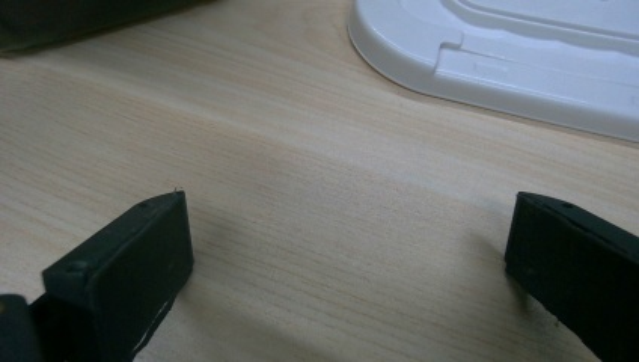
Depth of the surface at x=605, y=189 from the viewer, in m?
0.109 meters
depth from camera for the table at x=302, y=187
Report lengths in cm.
10.9 centimeters
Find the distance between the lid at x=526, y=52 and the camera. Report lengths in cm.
12.7 centimeters
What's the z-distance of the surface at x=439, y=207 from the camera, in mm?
106 millimeters
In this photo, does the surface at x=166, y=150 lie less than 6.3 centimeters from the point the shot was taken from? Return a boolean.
False
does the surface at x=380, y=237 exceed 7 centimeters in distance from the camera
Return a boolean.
True
